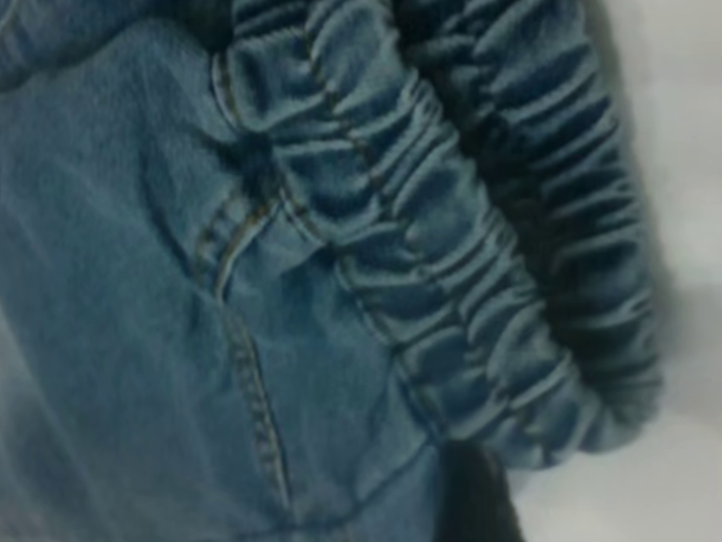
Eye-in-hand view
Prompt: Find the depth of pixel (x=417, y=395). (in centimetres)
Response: approximately 17.6 cm

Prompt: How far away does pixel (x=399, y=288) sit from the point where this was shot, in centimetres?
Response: approximately 16.3 cm

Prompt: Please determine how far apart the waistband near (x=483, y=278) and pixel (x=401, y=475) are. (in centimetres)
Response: approximately 6.2 cm

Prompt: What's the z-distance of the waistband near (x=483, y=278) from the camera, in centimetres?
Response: approximately 15.3 cm

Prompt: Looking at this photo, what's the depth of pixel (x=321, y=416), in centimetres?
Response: approximately 20.8 cm

